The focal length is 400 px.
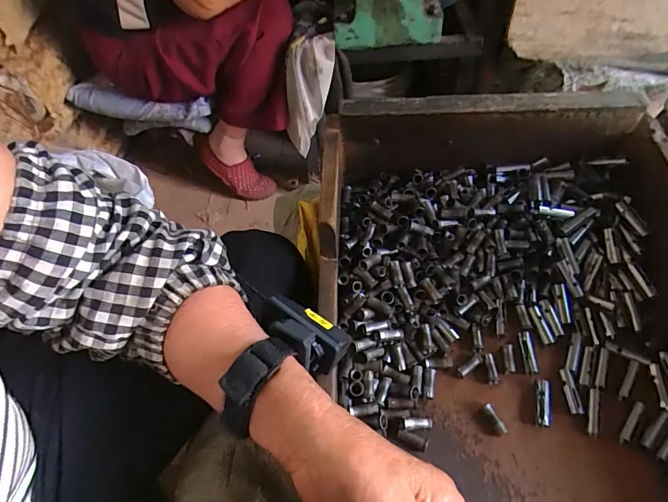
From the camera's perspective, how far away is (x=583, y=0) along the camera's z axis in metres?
0.717

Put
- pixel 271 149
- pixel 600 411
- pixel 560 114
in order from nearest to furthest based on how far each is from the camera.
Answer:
1. pixel 600 411
2. pixel 560 114
3. pixel 271 149

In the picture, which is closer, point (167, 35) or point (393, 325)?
point (393, 325)

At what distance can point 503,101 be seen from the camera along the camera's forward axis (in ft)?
1.291

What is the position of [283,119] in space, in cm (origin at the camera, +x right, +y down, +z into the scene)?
(-11.2, -29.3, 89.0)

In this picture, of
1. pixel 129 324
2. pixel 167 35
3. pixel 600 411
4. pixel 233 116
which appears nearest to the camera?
pixel 129 324

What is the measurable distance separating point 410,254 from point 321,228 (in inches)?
3.64

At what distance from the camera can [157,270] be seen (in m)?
0.284

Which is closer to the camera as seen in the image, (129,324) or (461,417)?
(129,324)

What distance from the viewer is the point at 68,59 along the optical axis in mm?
955

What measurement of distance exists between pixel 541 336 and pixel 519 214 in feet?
0.404

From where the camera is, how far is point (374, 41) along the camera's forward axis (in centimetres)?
78.7

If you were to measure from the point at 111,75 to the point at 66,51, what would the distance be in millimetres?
134

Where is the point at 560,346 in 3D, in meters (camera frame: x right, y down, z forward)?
(0.203, 0.085, 0.353)

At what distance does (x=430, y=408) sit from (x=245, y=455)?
161 millimetres

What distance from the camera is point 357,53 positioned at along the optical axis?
2.616 ft

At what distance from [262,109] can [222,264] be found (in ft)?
2.182

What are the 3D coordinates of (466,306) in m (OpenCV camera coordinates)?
(0.125, 0.052, 0.371)

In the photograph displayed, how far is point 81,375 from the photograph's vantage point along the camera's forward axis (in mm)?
392

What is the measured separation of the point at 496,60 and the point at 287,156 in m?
0.690

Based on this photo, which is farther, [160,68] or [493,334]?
[160,68]

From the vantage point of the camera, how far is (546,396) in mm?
331

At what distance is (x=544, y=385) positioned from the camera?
33.6 centimetres
